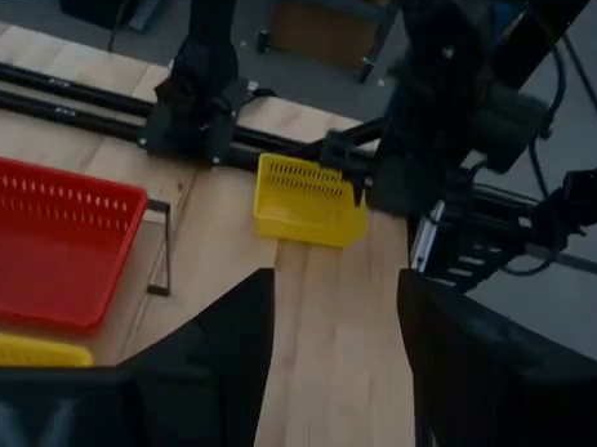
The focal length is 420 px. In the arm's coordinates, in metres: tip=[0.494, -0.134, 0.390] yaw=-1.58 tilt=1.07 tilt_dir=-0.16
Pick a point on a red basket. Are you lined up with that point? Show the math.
Red basket: pixel (13, 229)
Spot straight below the gripper: below the picture
Offset right in the picture ≈ -0.197 m
Offset up in the picture ≈ 0.155 m
Picture right, in the arm's axes = (cos(yaw), sin(yaw)) = (cos(-1.58), sin(-1.58)) = (-0.009, -1.000)
Picture up, in the arm's axes = (-sin(yaw), cos(yaw)) = (1.000, -0.009)
Move = offset right · picture right + offset up · picture up = -0.197 · (-0.009, -1.000) + 0.155 · (1.000, -0.009) = (0.157, 0.196) m
Goal = tip + move = (0.494, -0.134) + (0.157, 0.196) = (0.651, 0.062) m
Distance to move = √(0.157² + 0.196²) = 0.251 m
Lined up (within 0.02 m)? 0.251 ≥ 0.02, so no
